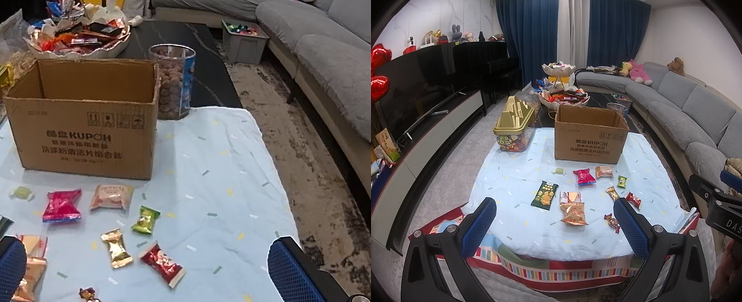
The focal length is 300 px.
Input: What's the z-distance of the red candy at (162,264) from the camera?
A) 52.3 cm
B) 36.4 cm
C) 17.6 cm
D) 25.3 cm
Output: B
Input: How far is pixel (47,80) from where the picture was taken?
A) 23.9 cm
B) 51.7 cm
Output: B
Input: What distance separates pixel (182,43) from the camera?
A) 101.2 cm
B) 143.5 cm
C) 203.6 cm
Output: A
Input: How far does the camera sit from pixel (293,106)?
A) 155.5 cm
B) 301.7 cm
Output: A
